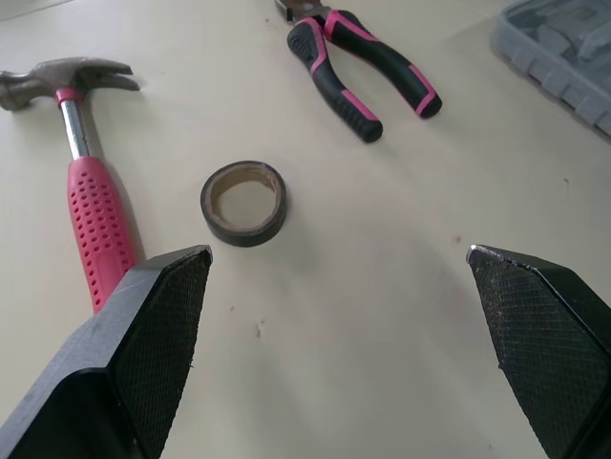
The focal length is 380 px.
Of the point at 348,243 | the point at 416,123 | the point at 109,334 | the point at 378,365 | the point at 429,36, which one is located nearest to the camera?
the point at 109,334

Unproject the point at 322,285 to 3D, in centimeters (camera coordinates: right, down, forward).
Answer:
(0.7, 2.5, 16.7)

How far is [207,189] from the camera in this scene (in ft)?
0.584

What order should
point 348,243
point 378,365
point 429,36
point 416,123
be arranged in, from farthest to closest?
point 429,36
point 416,123
point 348,243
point 378,365

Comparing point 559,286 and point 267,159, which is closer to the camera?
point 559,286

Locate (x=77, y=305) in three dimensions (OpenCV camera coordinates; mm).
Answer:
(-96, 32, 156)

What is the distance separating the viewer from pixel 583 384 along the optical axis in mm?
61

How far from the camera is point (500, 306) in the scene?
0.286ft

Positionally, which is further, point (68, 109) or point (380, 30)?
point (380, 30)

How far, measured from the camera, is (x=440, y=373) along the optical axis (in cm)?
15.1

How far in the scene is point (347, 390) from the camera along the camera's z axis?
14.7 centimetres

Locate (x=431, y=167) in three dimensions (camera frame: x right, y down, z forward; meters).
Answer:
(0.067, -0.032, 0.200)

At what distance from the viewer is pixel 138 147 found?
0.198m

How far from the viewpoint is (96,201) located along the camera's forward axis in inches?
6.65

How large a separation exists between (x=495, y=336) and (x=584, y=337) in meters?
0.029

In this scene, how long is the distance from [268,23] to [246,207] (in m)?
0.144

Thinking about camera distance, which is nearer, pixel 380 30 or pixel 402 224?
pixel 402 224

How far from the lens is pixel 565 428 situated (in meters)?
0.065

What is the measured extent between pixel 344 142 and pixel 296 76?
5.8cm

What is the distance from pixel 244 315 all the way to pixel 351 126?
0.115 m

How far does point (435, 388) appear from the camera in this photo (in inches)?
5.83

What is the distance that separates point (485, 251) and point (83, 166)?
0.579 ft

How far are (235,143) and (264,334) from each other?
0.335 feet
